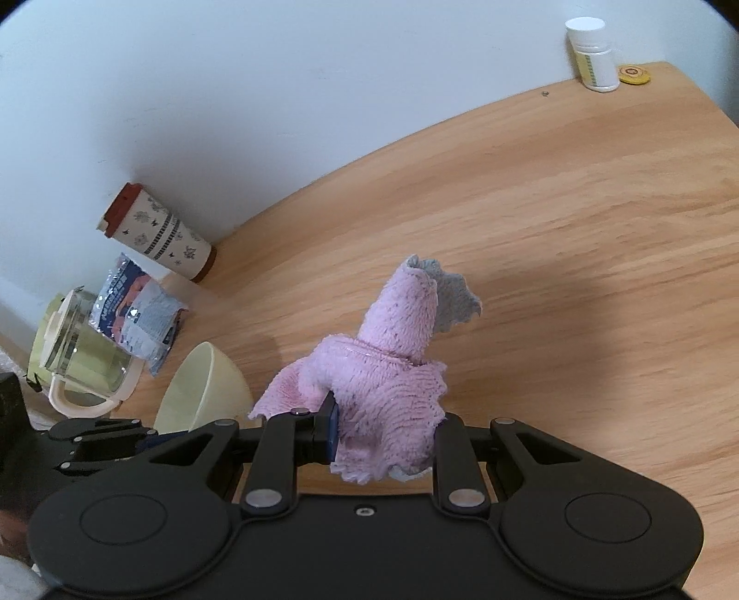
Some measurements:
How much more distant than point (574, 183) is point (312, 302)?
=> 4.0 in.
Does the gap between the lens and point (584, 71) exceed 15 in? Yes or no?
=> No.
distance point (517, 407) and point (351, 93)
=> 12.5 in.
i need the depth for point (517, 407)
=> 6.6 in.
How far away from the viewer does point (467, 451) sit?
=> 2.9 in.
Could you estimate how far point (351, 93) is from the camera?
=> 11.4 in.
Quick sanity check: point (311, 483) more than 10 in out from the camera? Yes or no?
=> No.
